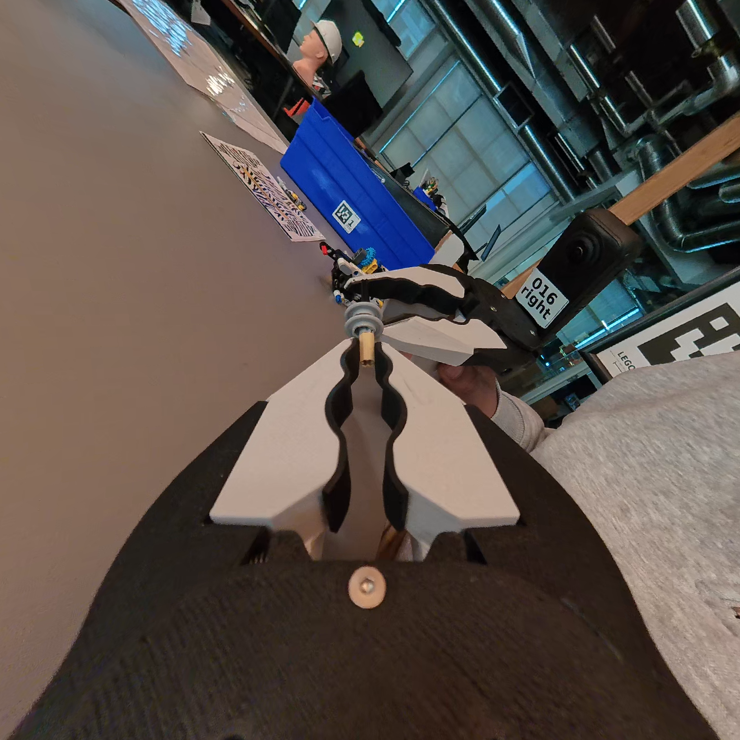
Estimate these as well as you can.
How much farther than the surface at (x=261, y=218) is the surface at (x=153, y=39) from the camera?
6.6 centimeters
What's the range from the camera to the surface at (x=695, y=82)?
261.4 centimeters
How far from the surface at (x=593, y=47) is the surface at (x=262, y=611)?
526.2 centimeters
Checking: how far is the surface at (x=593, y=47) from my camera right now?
329.6 centimeters
